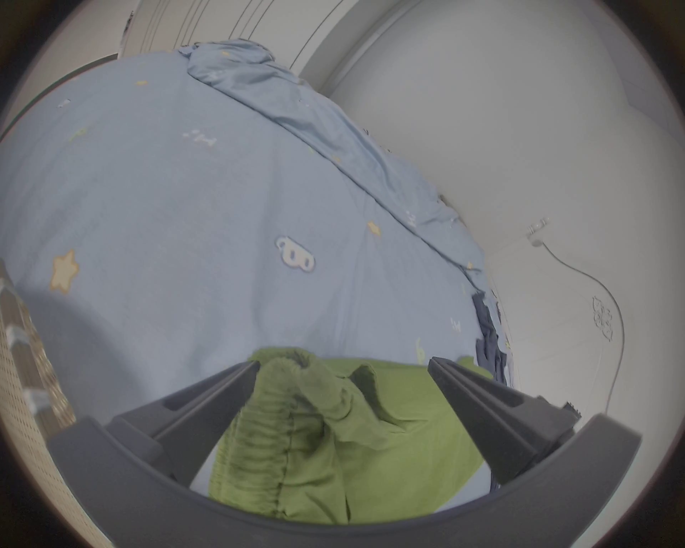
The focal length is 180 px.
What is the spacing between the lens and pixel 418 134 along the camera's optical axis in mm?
1055

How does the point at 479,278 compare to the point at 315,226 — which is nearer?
the point at 315,226

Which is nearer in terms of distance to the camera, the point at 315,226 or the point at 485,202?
the point at 315,226

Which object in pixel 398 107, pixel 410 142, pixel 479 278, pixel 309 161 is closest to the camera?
pixel 309 161

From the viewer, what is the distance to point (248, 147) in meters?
0.233

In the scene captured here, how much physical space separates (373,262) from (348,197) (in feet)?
0.458

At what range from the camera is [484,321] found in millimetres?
538

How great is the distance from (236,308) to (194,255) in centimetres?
6.2

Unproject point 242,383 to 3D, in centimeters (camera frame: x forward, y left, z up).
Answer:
(7.3, 4.7, -5.2)

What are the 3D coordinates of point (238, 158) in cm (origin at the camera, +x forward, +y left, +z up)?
(21.2, 14.5, 16.1)

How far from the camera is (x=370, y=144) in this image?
406 millimetres

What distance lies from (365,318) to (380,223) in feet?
0.722

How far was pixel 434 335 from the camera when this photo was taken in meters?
0.318

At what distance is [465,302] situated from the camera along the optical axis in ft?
1.719

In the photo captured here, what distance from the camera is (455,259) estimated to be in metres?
0.580

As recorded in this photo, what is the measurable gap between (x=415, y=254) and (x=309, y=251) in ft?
0.955

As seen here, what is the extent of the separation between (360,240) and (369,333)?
149 millimetres

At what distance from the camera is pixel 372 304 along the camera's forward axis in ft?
0.817

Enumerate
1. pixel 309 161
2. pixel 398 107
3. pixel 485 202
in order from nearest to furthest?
1. pixel 309 161
2. pixel 398 107
3. pixel 485 202

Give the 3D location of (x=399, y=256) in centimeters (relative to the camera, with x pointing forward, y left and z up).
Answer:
(36.1, -11.7, 3.4)

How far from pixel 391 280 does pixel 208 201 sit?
11.00 inches

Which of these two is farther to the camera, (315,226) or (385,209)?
(385,209)

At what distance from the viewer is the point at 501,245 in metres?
1.012
